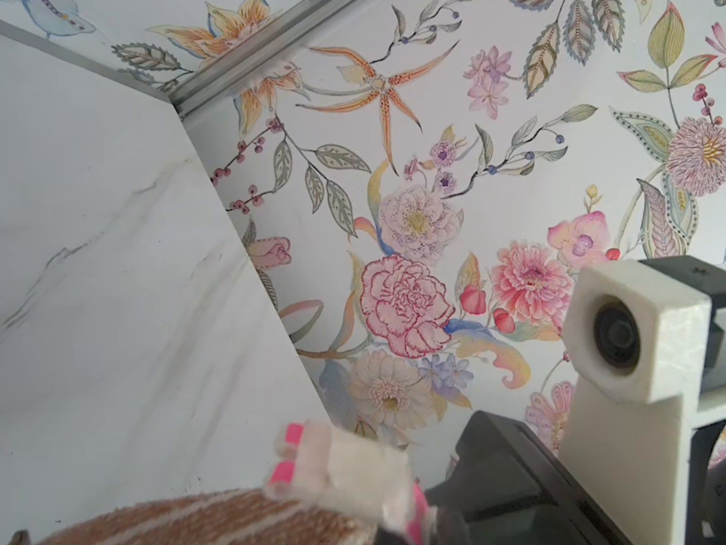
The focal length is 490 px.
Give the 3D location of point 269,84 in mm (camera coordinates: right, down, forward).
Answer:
(-138, -273, 788)

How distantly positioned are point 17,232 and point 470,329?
20.67 inches

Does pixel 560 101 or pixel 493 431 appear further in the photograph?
pixel 560 101

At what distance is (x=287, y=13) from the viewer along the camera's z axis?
746mm

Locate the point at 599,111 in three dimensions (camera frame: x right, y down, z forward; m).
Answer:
(0.340, -0.216, 0.655)

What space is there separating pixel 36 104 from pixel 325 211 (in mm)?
366

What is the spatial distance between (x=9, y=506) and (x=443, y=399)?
20.65 inches

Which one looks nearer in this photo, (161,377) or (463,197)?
(161,377)

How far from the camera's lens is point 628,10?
25.16 inches

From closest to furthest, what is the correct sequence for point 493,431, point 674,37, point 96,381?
point 493,431 → point 96,381 → point 674,37

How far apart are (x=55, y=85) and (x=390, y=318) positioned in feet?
1.537

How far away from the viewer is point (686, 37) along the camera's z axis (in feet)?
2.028

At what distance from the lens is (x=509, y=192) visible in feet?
2.278

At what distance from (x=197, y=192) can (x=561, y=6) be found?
1.839ft

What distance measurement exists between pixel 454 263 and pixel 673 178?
33.1 cm

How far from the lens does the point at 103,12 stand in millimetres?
618

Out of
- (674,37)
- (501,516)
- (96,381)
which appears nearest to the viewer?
(501,516)

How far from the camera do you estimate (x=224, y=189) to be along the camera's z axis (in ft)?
2.676

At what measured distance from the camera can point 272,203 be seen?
2.608 ft

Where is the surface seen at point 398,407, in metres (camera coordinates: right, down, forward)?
(0.058, 0.191, 0.752)

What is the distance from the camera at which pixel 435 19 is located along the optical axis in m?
0.714

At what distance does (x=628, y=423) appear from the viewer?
137mm

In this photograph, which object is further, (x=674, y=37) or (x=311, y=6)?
(x=311, y=6)
